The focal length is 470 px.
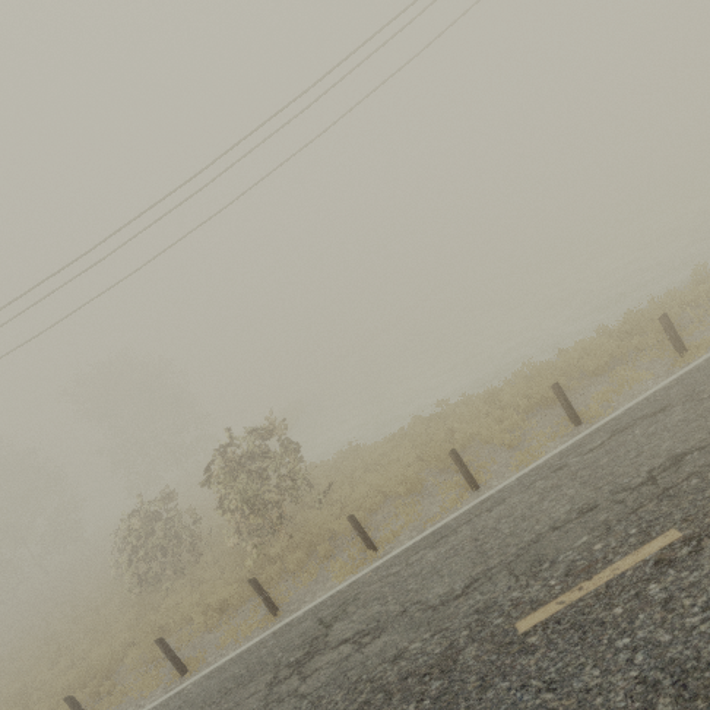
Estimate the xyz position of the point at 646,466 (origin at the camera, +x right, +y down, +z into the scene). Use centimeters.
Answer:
(433, 170, 701)

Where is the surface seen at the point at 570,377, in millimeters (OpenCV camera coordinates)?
(5760, 675, 12782)

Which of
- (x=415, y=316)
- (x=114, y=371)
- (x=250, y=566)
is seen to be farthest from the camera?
(x=415, y=316)

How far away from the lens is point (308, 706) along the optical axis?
6.23m

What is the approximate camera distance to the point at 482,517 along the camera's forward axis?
8349 millimetres

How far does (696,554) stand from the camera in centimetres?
512

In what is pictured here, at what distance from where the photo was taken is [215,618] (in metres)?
11.1

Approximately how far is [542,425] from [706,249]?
11.1 metres

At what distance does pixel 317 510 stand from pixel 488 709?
9.32m

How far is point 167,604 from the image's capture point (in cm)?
1295

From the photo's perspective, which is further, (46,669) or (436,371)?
(436,371)

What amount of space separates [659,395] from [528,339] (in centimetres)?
1152

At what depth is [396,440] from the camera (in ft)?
49.9

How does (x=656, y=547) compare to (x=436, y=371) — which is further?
(x=436, y=371)

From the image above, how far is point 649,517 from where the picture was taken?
19.7 feet

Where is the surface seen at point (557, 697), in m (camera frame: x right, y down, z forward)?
(2.01, 3.42, 4.45)

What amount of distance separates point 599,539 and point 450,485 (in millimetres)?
4604

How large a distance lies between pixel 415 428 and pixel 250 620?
777 centimetres

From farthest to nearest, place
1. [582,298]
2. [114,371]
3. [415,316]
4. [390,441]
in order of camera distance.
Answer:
[415,316] → [114,371] → [582,298] → [390,441]

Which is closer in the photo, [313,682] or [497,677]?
[497,677]
